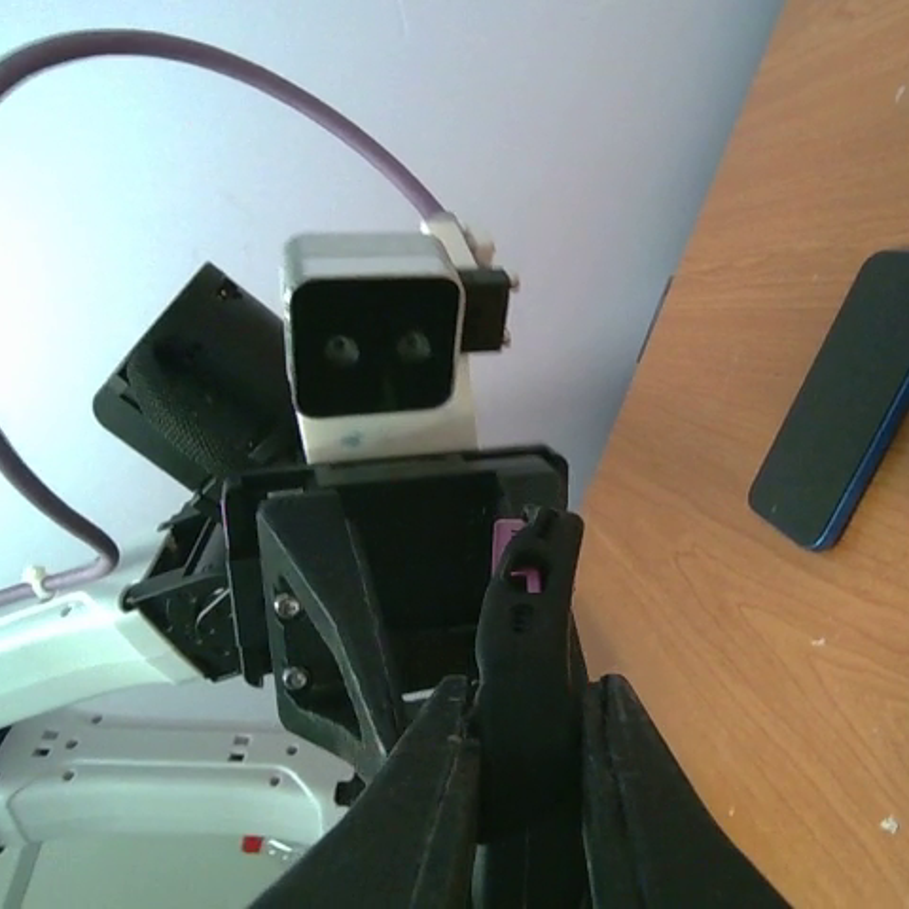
- the phone distance from viewpoint: 34 centimetres.
- the phone horizontal side vs hand: Right.
